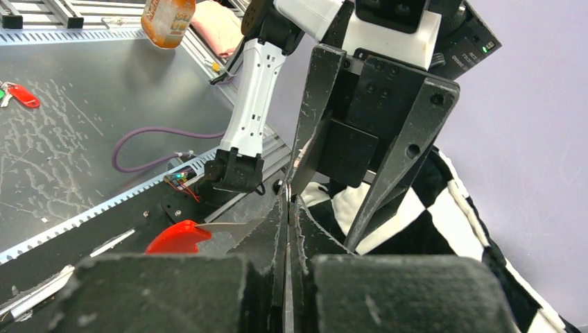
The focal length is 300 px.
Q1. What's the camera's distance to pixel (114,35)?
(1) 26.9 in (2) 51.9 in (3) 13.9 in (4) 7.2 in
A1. (1) 26.9 in

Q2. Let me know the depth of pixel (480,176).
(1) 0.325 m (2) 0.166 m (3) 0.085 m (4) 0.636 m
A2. (4) 0.636 m

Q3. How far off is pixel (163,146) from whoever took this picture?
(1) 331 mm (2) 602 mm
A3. (2) 602 mm

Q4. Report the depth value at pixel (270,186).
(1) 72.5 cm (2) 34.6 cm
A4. (1) 72.5 cm

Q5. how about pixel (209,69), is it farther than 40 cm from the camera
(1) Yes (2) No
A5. (1) Yes

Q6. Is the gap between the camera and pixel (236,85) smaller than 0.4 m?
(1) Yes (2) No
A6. (2) No

